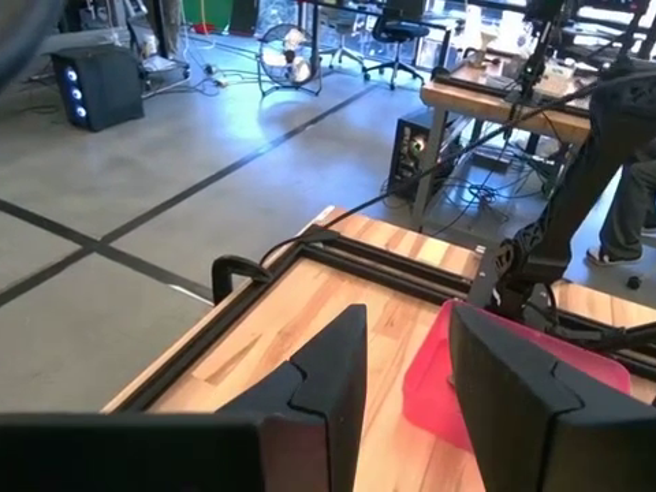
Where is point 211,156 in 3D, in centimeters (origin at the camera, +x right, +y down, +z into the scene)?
(-80.4, -62.3, 317.7)

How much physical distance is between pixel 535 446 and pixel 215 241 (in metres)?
2.360

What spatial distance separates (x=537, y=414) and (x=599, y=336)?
0.664 meters

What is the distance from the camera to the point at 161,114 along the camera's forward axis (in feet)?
12.318

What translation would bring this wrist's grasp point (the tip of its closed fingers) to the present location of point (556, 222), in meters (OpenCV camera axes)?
(0.278, -0.052, 0.442)

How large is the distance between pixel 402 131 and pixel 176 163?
151.6cm

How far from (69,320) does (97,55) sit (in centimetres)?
217.3

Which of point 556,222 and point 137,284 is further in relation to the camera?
point 137,284

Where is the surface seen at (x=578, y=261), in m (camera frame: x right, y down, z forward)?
(1.366, 0.085, 2.282)

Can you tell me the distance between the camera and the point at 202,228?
2.431 m

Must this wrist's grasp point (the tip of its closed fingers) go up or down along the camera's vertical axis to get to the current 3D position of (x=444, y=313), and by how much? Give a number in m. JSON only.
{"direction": "down", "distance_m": 0.076}

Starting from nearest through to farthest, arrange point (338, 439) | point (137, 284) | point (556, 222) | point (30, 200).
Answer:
point (338, 439)
point (556, 222)
point (137, 284)
point (30, 200)

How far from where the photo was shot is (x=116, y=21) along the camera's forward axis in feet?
12.335

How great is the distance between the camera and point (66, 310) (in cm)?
188.7

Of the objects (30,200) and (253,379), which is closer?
(253,379)

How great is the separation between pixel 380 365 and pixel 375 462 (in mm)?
142

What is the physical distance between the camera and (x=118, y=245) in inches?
89.45

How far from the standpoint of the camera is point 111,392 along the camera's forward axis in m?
1.578

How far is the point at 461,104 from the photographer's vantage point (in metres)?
1.794

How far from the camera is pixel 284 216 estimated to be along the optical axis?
8.482ft

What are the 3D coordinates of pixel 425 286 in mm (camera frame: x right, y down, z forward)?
(166, 68, 738)

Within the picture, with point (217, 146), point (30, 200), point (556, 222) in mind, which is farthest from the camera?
point (217, 146)

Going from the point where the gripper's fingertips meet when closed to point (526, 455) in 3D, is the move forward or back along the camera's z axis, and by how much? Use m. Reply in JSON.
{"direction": "back", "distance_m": 0.044}

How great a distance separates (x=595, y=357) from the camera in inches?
21.42

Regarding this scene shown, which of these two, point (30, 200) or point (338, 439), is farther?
point (30, 200)

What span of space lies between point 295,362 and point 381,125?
13.253ft

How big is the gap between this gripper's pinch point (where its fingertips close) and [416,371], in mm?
458
